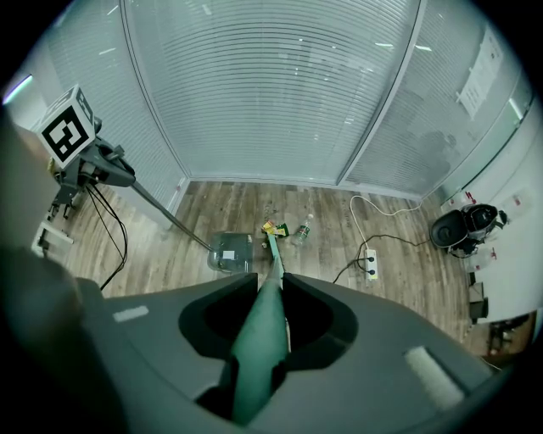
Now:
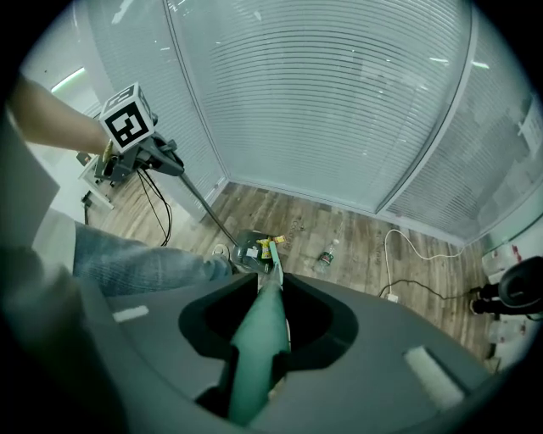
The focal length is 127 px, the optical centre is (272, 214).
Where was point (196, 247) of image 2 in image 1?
[172, 256]
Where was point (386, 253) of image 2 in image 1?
[354, 217]
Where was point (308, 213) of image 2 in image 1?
[277, 195]
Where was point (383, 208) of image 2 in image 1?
[342, 179]
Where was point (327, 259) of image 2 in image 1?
[304, 232]
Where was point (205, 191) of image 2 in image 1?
[168, 196]
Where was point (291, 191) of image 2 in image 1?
[255, 179]
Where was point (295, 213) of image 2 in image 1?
[265, 198]
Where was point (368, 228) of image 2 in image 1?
[333, 198]
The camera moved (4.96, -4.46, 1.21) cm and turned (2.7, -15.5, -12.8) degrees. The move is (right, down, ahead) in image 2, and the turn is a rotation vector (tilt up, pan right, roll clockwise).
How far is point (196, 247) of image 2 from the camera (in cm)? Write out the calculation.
Match in image 1: (172, 256)
Lens distortion: too large to triangulate
Estimated depth ~ 80.4 cm
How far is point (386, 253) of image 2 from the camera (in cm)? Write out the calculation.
Match in image 1: (354, 217)
Lens distortion: too large to triangulate
Estimated depth ~ 65.7 cm
